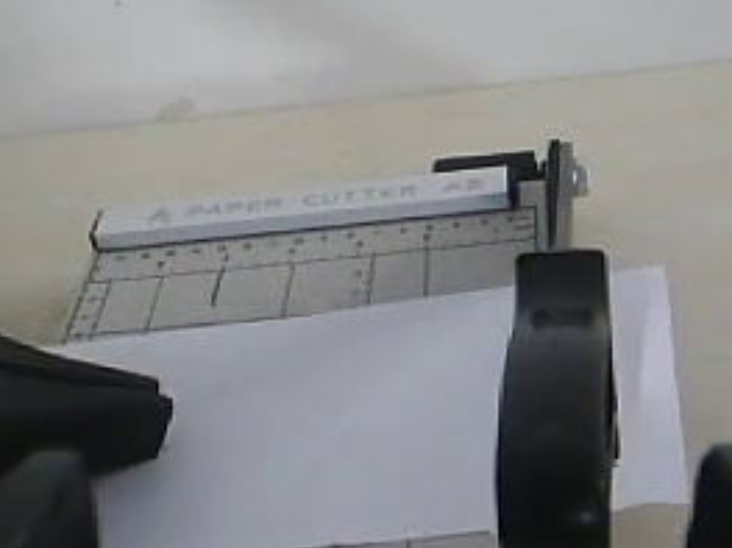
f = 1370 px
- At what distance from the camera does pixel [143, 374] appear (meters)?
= 0.431
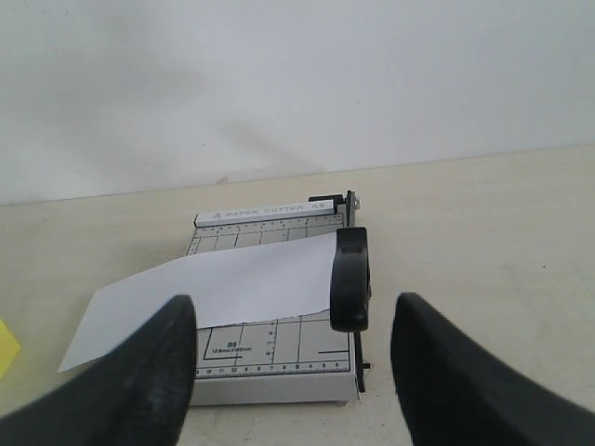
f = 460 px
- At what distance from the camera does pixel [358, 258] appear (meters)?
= 0.247
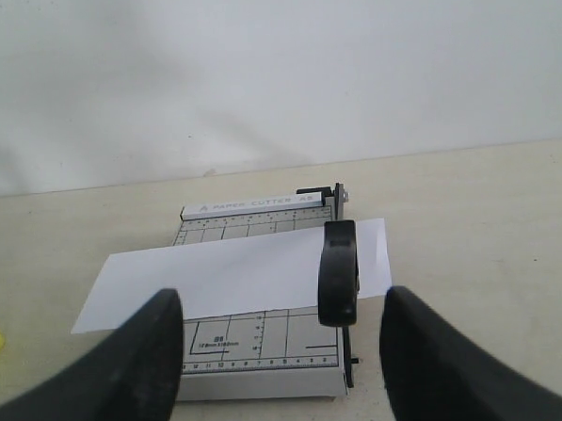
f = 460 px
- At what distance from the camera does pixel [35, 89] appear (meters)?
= 0.629
